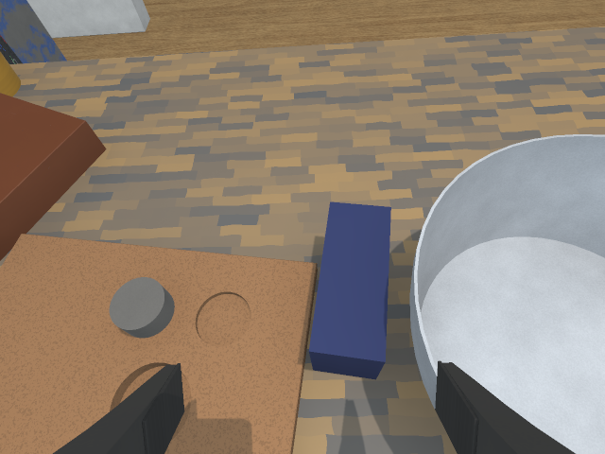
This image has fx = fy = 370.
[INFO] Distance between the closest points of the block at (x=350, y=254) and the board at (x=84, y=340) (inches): 0.2
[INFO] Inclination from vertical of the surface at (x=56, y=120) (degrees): 90
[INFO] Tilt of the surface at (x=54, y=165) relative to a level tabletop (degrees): 90
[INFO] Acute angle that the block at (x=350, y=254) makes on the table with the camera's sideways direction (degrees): 81
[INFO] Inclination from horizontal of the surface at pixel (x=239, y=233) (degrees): 0
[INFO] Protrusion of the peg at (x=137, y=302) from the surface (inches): 0.6
